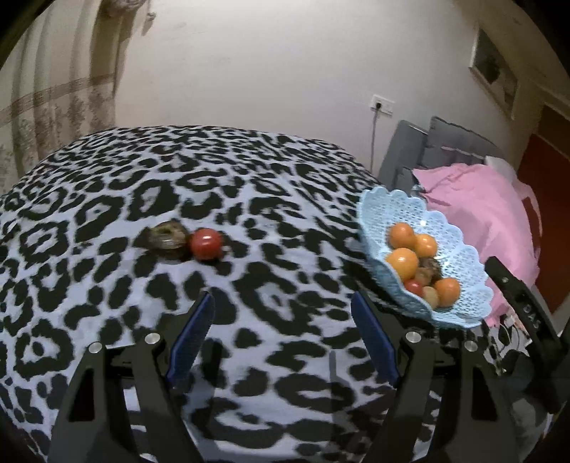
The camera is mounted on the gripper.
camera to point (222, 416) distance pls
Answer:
10.0 centimeters.
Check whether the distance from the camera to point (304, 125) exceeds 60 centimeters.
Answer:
Yep.
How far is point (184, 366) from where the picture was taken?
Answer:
6.9 centimeters.
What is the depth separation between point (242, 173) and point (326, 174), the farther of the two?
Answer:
7.2 centimeters.
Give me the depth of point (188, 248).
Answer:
18.4 centimeters.
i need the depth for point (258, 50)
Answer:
79.1 centimeters.
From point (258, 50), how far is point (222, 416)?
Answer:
123.5 centimeters.
